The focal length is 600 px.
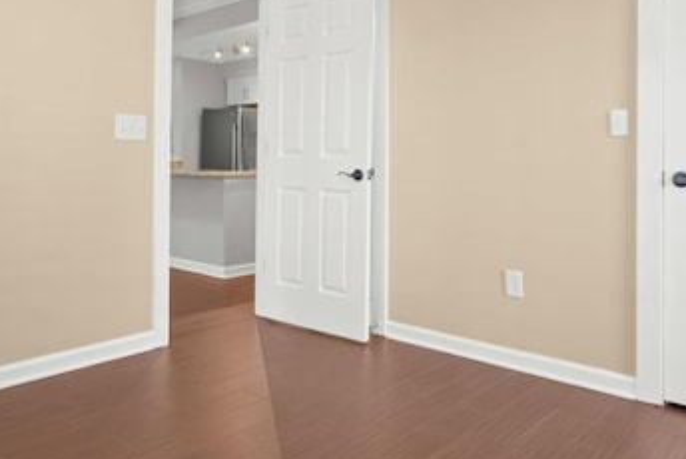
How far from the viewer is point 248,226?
18.1 feet

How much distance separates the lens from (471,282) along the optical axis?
3262 millimetres

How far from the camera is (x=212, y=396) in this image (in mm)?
2681

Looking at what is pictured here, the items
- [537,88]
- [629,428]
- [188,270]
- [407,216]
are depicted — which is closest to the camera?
[629,428]

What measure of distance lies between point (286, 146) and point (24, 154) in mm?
1611

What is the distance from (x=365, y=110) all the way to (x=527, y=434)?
1.85m

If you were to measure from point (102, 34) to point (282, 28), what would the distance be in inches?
48.9

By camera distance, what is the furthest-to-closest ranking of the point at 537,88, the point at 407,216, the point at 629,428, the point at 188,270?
1. the point at 188,270
2. the point at 407,216
3. the point at 537,88
4. the point at 629,428

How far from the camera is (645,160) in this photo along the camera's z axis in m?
2.65

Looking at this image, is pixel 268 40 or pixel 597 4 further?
pixel 268 40

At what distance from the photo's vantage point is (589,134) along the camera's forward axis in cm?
280

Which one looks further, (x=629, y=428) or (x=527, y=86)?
(x=527, y=86)

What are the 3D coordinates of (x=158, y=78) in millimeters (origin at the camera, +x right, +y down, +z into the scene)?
(-1023, -835, 3160)

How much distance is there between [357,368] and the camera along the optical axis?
310 cm

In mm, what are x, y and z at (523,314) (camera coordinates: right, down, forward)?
(881, 402, 3086)

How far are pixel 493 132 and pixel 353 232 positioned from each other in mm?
979

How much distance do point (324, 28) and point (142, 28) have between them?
1.10 m

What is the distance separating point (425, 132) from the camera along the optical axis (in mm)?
3366

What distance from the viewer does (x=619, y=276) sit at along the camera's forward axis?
280cm

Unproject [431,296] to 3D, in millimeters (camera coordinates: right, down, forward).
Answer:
(484, 355, 3430)

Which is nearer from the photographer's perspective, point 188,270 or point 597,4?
point 597,4

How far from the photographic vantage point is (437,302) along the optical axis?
11.2 feet

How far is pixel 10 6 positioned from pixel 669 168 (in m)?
3.00
